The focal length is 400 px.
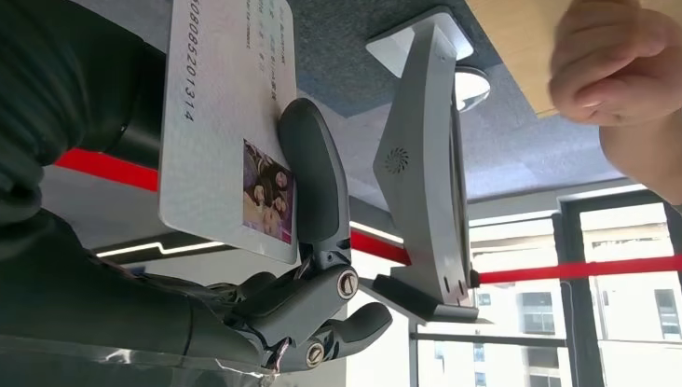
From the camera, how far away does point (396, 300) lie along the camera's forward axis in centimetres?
112.5

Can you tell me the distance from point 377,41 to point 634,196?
8.274 ft

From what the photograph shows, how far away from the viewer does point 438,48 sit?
151.5 centimetres

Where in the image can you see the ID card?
(228, 121)

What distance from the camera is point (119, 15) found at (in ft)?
5.14

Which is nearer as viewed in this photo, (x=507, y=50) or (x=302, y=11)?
(x=507, y=50)

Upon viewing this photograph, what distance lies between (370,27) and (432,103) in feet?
1.30

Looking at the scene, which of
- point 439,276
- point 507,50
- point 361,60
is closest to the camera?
point 507,50

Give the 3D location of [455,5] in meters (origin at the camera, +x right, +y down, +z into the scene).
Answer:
(0.394, -0.652, 1.436)

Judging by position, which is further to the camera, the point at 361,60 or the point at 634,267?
the point at 361,60

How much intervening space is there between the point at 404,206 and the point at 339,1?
758mm

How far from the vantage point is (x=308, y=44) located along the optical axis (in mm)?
1679

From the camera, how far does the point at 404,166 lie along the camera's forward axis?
137.7cm

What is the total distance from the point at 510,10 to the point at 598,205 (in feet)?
10.76

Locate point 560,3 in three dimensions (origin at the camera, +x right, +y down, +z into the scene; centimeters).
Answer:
(21.2, -18.4, 40.6)

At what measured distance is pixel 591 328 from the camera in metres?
2.90

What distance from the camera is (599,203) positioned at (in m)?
3.15

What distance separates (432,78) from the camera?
4.803 ft
